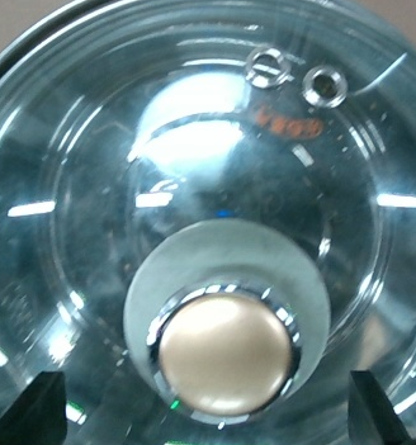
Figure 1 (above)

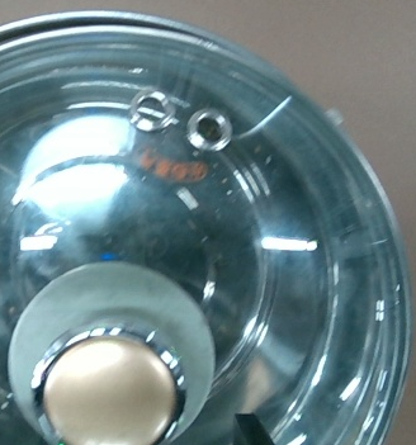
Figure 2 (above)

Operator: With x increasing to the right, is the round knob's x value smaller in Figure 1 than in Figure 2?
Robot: no
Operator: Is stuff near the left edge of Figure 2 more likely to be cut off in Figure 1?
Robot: no
